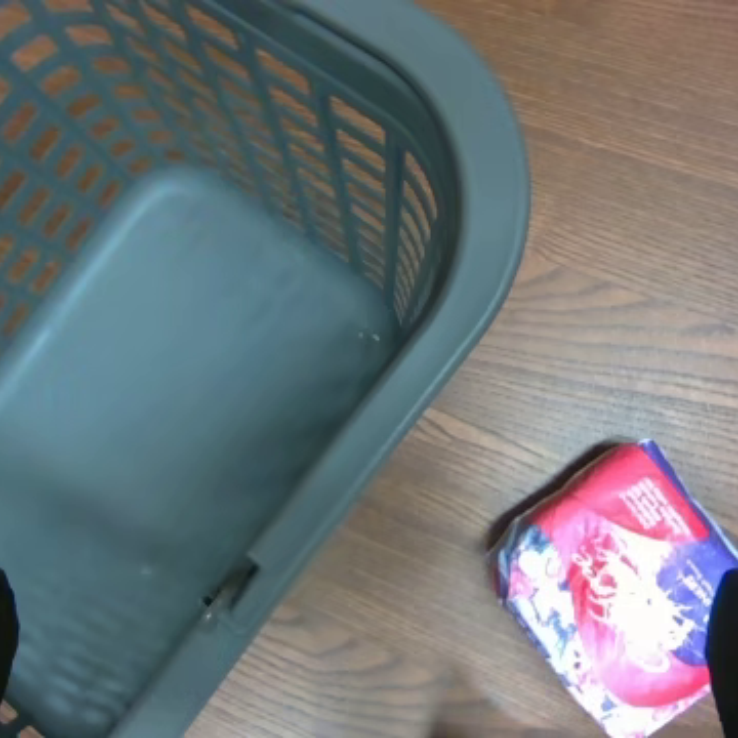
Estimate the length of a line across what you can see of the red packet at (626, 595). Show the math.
Real span ≈ 12.1 cm
Edge pixels: (546, 655), (717, 527)
Span in pixels = √((717 − 546)² + (655 − 527)²) = 214 px
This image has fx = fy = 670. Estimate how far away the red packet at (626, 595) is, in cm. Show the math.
Distance from the camera = focal length × real span / span in pixels = 670 × 12.1 / 214 = 37.9 cm
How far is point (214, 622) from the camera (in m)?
0.183
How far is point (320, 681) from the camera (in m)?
0.447
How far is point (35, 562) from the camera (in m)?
0.460
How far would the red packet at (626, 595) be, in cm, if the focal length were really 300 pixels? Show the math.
Distance from the camera = focal length × real span / span in pixels = 300 × 12.1 / 214 = 17.0 cm
